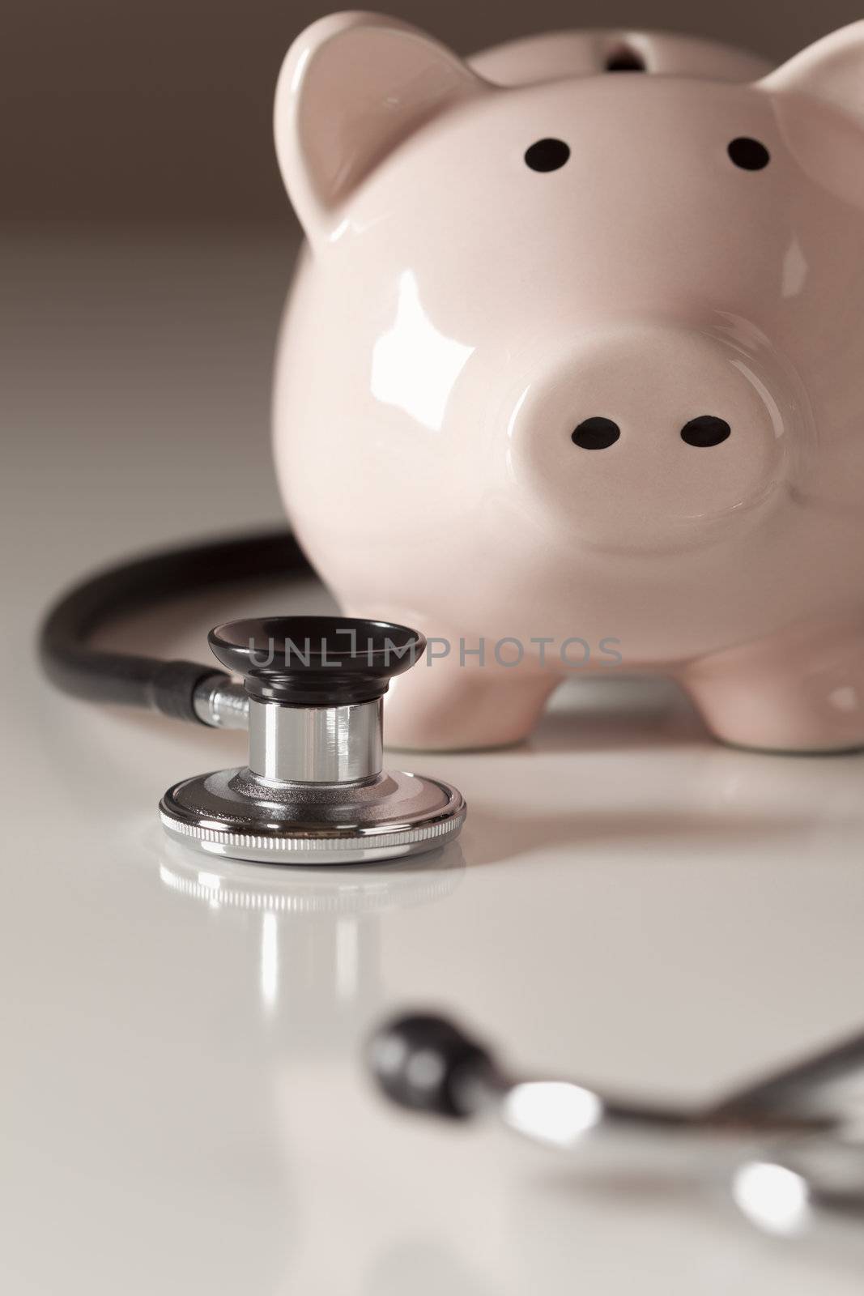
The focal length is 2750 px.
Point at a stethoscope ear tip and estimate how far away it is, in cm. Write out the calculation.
Pixel: (425, 1064)
Edges: (369, 1038), (468, 1084)
Apparent size = sqrt((468 - 369)**2 + (1084 - 1038)**2) = 109 px
Real size ~ 1.1 cm
Depth = focal length * real size / apparent size = 2750 * 1.1 / 109 = 27.8 cm
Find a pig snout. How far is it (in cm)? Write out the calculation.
Pixel: (654, 434)
Edges: (512, 445), (799, 421)
Apparent size = sqrt((799 - 512)**2 + (445 - 421)**2) = 288 px
Real size ~ 4.5 cm
Depth = focal length * real size / apparent size = 2750 * 4.5 / 288 = 43.0 cm
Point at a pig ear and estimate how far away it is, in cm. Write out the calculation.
Pixel: (355, 104)
Edges: (285, 187), (420, 31)
Apparent size = sqrt((420 - 285)**2 + (187 - 31)**2) = 206 px
Real size ~ 3.5 cm
Depth = focal length * real size / apparent size = 2750 * 3.5 / 206 = 46.7 cm
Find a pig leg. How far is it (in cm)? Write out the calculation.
Pixel: (461, 701)
Edges: (386, 704), (546, 697)
Apparent size = sqrt((546 - 386)**2 + (704 - 697)**2) = 160 px
Real size ~ 2.8 cm
Depth = focal length * real size / apparent size = 2750 * 2.8 / 160 = 48.1 cm
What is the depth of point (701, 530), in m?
0.438
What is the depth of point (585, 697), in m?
0.521
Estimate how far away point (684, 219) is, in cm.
43.9
